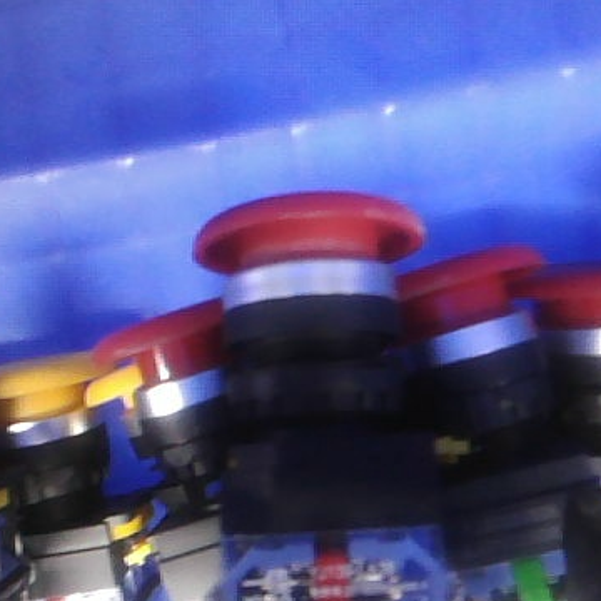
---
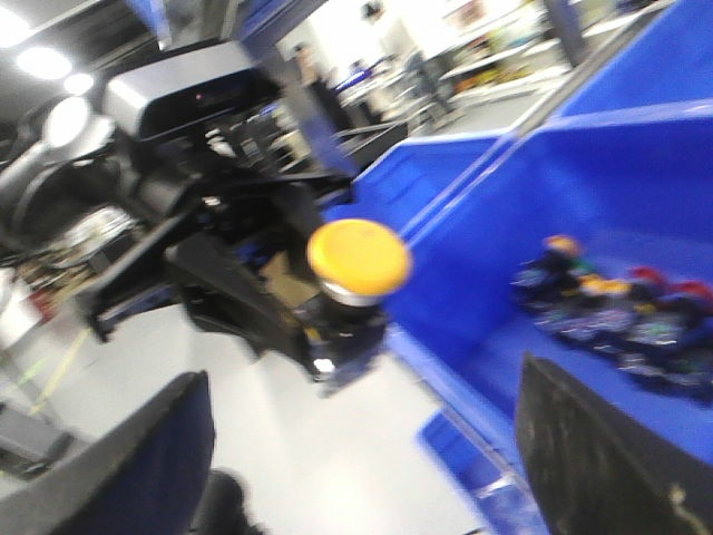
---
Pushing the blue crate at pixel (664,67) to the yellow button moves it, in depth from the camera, closer
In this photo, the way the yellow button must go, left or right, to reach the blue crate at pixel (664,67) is right.
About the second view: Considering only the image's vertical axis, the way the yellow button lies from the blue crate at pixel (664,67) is down.
